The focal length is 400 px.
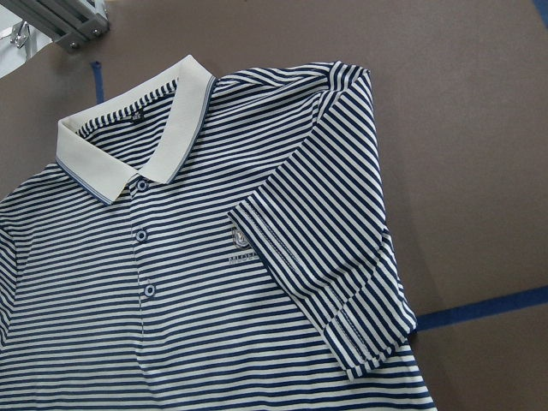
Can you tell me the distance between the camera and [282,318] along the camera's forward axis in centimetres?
30.2

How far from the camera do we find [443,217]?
0.28 meters

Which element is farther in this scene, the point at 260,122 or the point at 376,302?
the point at 260,122

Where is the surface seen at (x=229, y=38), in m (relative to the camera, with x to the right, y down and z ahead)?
(-0.044, -0.162, 0.386)

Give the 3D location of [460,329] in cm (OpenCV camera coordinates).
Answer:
(12.2, 8.2, 26.0)

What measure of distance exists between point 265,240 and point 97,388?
204 millimetres

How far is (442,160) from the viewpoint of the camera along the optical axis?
28.8cm

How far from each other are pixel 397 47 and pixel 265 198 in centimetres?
16.3

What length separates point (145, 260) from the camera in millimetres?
355

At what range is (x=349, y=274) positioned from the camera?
285 millimetres

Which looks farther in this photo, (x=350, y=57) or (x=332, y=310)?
(x=350, y=57)

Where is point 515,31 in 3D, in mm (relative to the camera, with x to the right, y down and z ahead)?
(176, -127, 289)

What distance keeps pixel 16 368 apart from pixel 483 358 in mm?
414

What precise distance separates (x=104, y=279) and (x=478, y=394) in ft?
1.04

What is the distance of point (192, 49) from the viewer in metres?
0.40

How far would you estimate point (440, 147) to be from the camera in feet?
0.95

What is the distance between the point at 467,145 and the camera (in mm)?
284

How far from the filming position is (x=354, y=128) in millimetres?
300

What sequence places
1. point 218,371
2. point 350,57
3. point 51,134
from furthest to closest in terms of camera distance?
point 51,134
point 350,57
point 218,371

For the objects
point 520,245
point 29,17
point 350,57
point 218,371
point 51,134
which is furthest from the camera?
point 51,134

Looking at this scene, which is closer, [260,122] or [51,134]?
[260,122]

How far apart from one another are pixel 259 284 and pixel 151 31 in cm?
30.1

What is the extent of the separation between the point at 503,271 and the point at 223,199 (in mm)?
218
